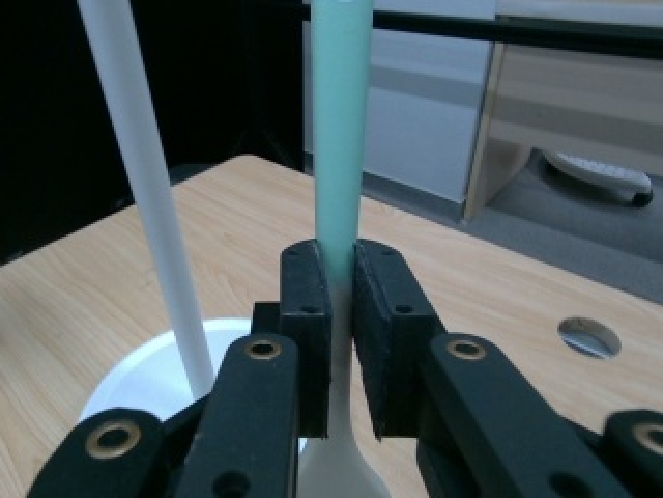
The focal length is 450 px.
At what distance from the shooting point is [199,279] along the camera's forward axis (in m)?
0.487

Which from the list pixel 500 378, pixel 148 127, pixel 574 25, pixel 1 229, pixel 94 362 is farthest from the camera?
pixel 1 229

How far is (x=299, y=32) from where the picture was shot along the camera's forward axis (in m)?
1.608

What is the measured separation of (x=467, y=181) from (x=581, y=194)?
0.548 meters

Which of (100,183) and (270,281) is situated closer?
(270,281)

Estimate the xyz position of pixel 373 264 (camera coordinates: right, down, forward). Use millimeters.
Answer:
(8, 3, 93)

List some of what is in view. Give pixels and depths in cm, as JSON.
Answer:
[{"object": "tall pole", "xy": [148, 187], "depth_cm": 21.3}, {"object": "teal handle", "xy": [340, 125], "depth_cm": 8.6}]

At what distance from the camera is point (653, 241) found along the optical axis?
5.104ft

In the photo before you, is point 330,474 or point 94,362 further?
point 94,362

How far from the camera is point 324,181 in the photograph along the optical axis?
0.092 meters

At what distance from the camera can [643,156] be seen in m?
1.237

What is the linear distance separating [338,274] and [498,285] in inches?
16.14

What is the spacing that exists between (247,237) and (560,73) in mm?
1119

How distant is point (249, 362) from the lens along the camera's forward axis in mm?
66

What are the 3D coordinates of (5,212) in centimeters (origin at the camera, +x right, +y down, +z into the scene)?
(-98.2, -10.9, 127.7)

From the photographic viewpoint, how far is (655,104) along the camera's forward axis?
1168 mm

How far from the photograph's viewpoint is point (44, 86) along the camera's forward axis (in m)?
1.231
